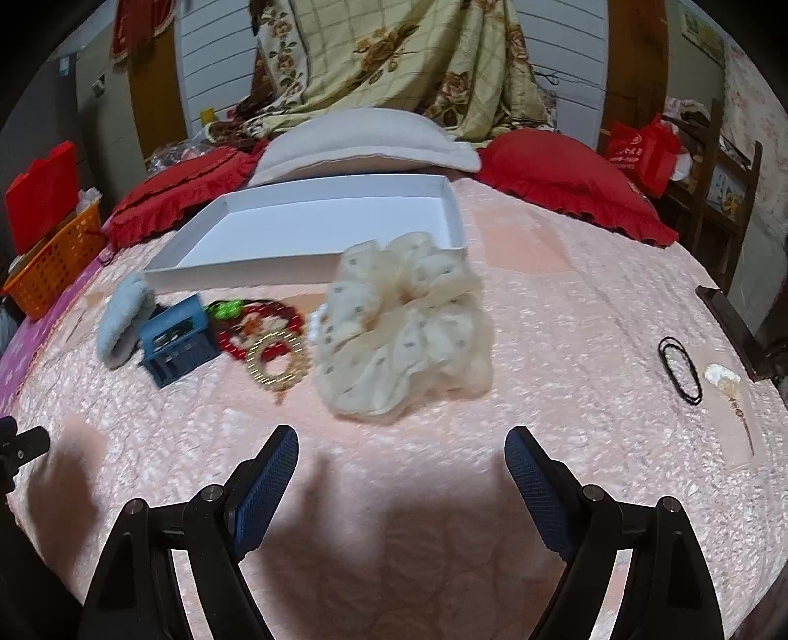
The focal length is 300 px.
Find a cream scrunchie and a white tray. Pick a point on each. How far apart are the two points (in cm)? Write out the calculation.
Cream scrunchie: at (406, 330), depth ≈ 15.5 cm
White tray: at (285, 232), depth ≈ 31.9 cm
Gap across the image ≈ 18.5 cm
Depth gap = 31.9 - 15.5 = 16.4 cm
Total distance = sqrt(gap across the image^2 + depth gap^2) = sqrt(18.5^2 + 16.4^2) = 24.7 cm
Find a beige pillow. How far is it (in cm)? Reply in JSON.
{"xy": [370, 139], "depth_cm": 38.8}
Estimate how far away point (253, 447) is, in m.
0.151
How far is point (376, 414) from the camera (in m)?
0.154
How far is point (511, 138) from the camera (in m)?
0.439
